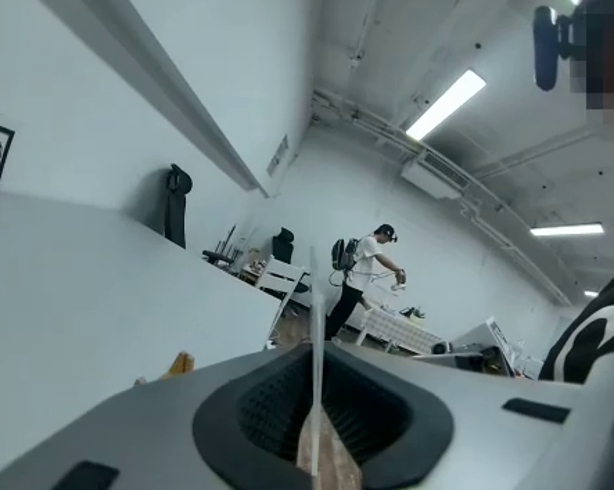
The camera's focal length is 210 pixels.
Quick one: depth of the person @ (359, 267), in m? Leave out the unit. 2.353
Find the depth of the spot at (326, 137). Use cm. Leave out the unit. 325.3
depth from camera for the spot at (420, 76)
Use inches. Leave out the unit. 65.3
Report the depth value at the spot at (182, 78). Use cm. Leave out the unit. 71.8
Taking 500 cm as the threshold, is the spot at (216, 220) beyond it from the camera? nope
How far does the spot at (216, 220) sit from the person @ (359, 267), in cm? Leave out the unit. 165.3
